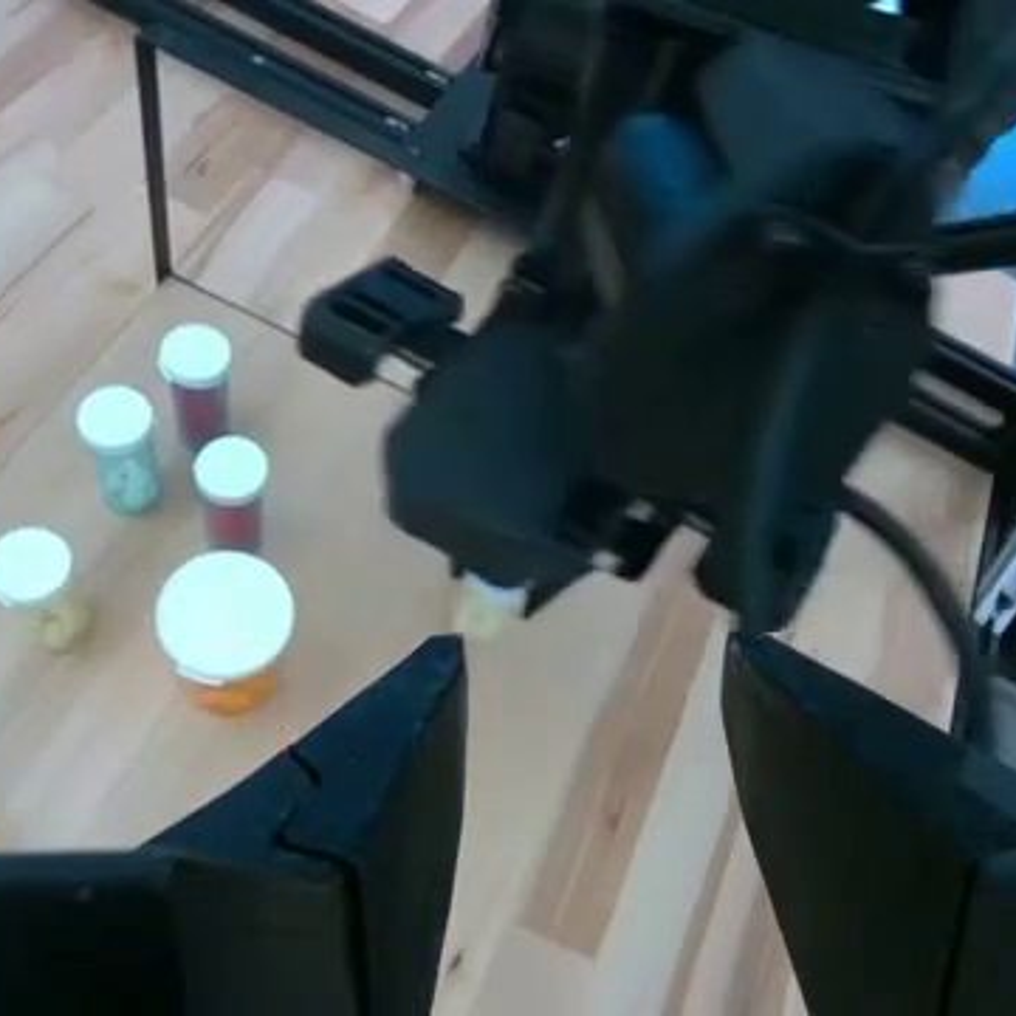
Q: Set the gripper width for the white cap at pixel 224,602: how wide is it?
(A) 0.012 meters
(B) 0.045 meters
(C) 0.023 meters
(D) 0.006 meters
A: (B)
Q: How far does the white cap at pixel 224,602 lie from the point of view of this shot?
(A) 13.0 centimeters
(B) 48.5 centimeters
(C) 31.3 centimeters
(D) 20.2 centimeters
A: (C)
